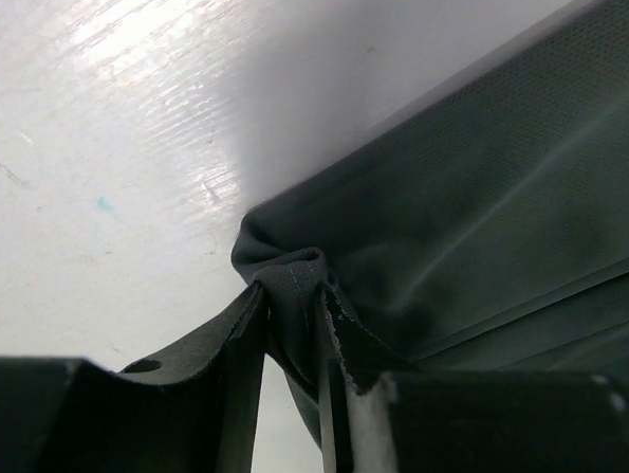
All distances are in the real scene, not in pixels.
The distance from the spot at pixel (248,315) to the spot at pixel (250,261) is 4.6 cm.
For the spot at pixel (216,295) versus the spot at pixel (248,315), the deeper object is the spot at pixel (216,295).
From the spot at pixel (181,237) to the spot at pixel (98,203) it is 3.1 cm.
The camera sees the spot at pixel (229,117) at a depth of 13.0 cm.
